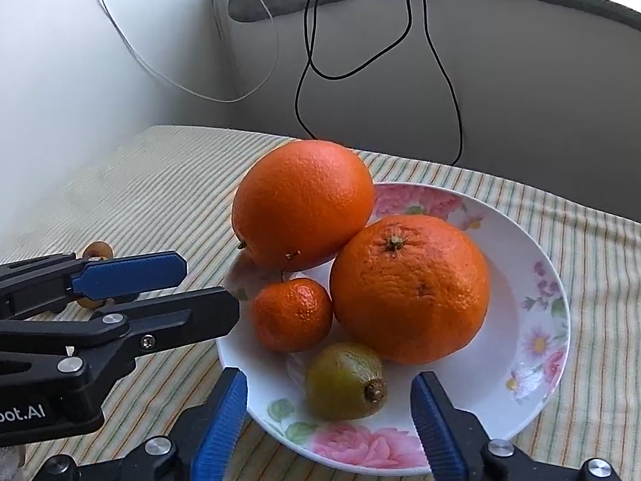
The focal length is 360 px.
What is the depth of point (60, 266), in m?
0.13
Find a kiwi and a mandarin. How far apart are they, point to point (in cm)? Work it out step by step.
Kiwi: at (343, 381), depth ≈ 12.9 cm
Mandarin: at (292, 313), depth ≈ 14.7 cm
Offset in the image plane ≈ 3.1 cm
Depth offset = 14.7 − 12.9 = 1.8 cm
Total distance = √(offset in the image plane² + depth offset²) = √(3.1² + 1.8²) = 3.6 cm
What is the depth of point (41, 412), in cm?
6.3
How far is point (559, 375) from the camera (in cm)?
12.2
